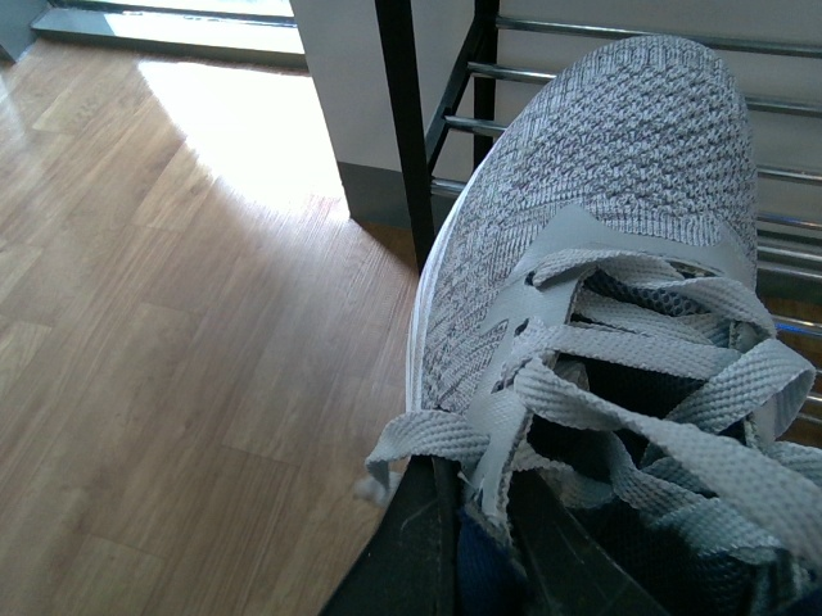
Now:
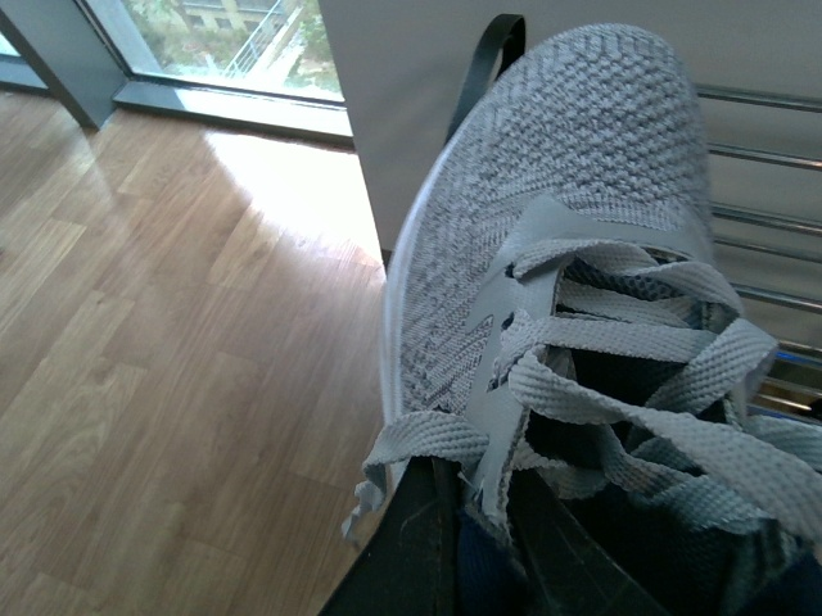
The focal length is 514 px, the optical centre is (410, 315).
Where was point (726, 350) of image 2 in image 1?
moved
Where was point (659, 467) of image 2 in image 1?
on the gripper
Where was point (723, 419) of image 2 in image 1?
on the gripper
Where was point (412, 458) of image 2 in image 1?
on the gripper
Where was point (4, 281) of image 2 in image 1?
out of view
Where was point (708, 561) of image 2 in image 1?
on the gripper
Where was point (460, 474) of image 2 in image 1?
on the gripper
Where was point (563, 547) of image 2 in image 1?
on the gripper
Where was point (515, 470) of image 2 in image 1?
on the gripper
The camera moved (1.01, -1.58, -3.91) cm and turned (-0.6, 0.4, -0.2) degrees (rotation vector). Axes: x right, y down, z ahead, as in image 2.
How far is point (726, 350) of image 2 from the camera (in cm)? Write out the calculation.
In image 1: it moved, so can't triangulate
Depth by eye ~ 8.7 cm
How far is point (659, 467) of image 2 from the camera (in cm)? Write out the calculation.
In image 1: it moves with the camera, so can't triangulate
Depth by eye ~ 8.7 cm
